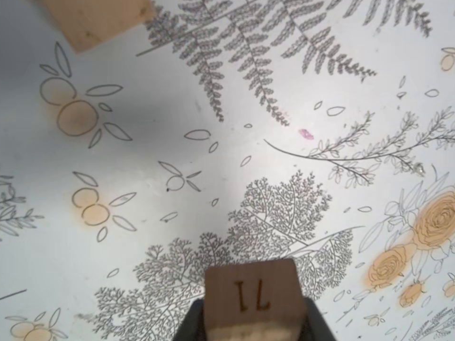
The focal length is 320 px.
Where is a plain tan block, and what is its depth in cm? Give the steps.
Position in the image: (254, 315)
Endpoints: (207, 334), (303, 322)
Span in the image = sqrt((303 - 207)**2 + (334 - 322)**2) = 97 px
Actual span ~ 2.6 cm
Distance = focal length * actual span / span in the image = 320 * 2.6 / 97 = 8.6 cm
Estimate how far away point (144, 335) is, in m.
0.15
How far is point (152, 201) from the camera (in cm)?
12.6
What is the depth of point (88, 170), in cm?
11.3
